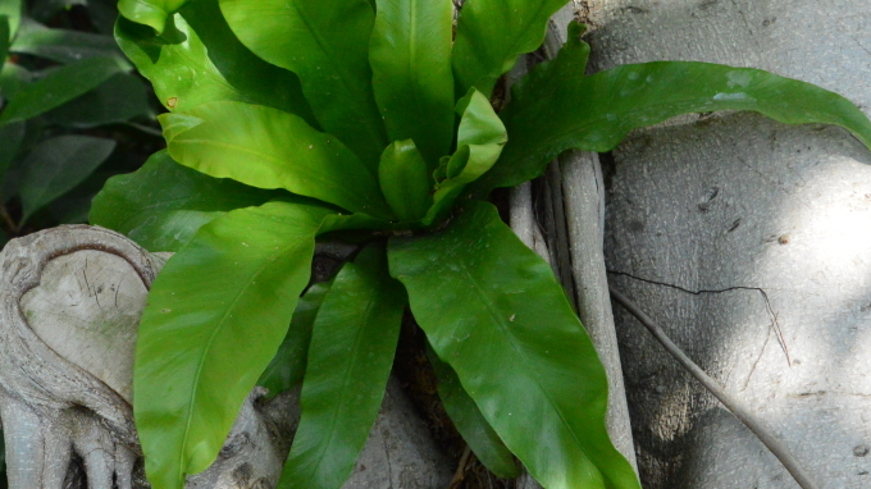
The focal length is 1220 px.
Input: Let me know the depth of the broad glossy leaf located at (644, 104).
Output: 85.9 cm
